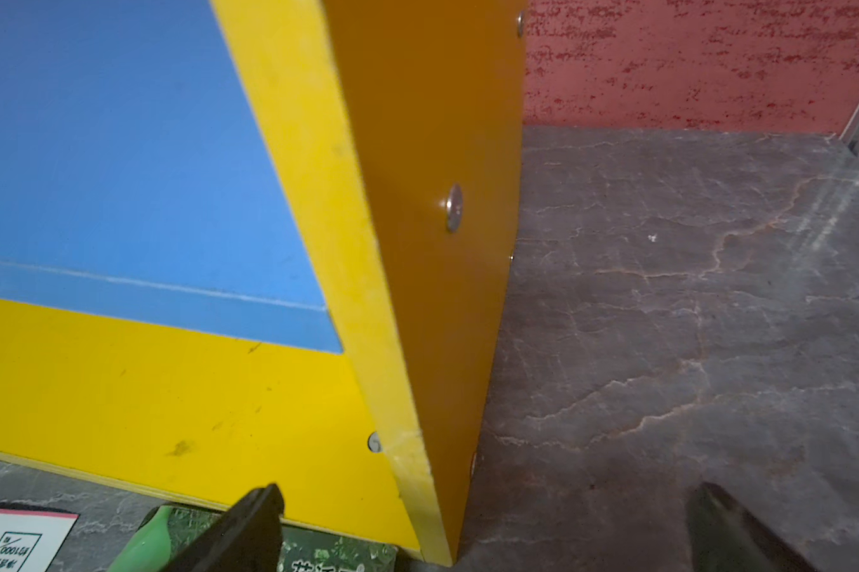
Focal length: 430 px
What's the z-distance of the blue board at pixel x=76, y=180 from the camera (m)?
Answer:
0.099 metres.
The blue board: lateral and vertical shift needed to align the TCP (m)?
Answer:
0.094 metres left, 0.061 metres up.
